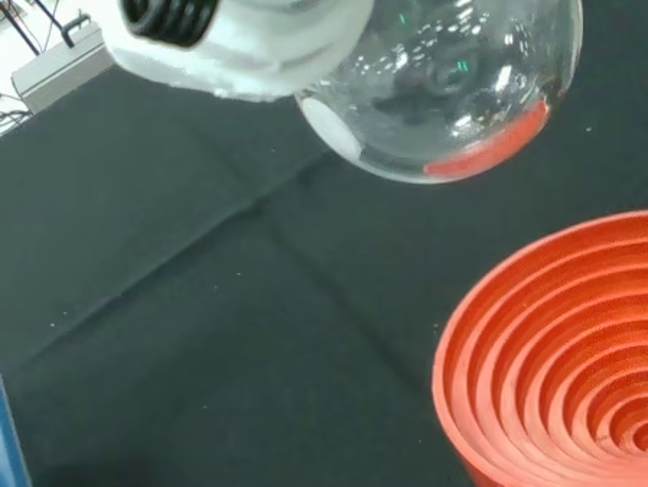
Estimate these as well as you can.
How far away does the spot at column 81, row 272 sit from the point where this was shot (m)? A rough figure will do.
0.48m.
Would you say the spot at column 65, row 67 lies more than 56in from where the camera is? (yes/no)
Yes.
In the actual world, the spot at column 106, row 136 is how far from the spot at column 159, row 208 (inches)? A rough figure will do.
6in.
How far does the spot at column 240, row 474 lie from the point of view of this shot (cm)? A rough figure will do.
31cm.
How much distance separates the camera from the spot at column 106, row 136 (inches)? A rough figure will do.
24in.
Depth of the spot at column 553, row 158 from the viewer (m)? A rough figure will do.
0.38m.
